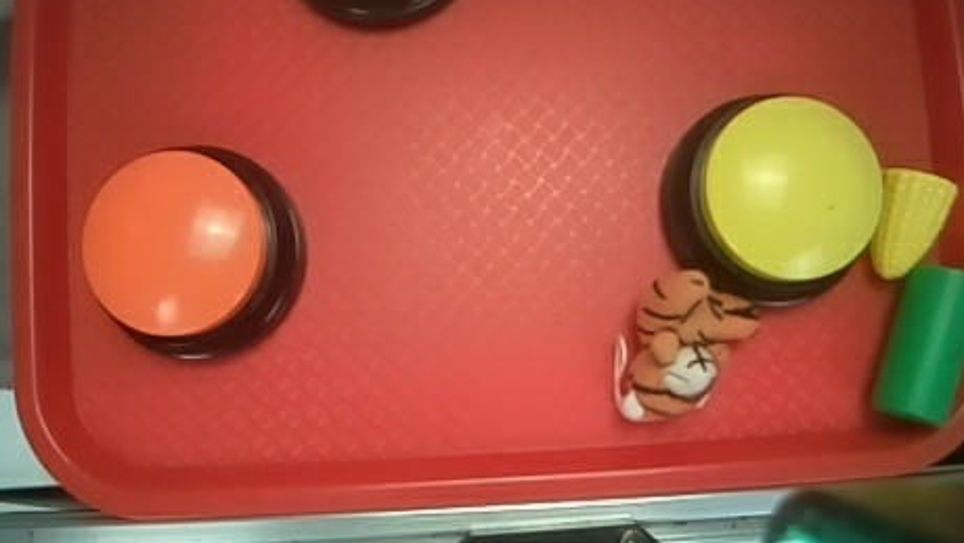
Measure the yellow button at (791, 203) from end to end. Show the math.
True span ~ 7.1 cm
Opposite edges: (791, 97), (791, 279)
Span in pixels = 279 - 97 = 182 px
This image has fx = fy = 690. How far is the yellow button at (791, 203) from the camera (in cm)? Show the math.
Depth = focal length * true span / span in pixels = 690 * 7.1 / 182 = 26.9 cm
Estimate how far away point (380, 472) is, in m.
0.280
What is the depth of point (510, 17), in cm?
29.5
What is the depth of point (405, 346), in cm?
28.8
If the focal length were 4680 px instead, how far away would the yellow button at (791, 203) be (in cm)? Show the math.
Depth = focal length * true span / span in pixels = 4680 * 7.1 / 182 = 182.6 cm
